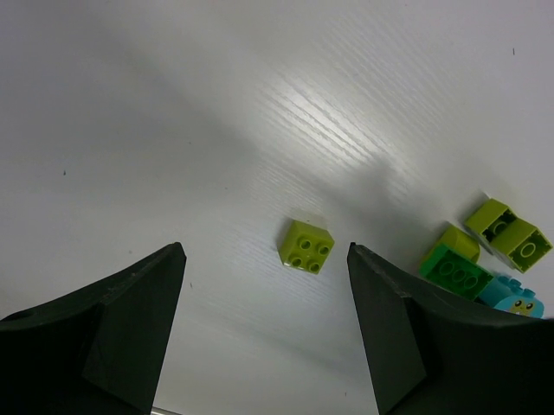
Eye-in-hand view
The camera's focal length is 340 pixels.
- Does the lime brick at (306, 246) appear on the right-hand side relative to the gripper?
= yes
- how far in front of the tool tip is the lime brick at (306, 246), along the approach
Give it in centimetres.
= 5.9
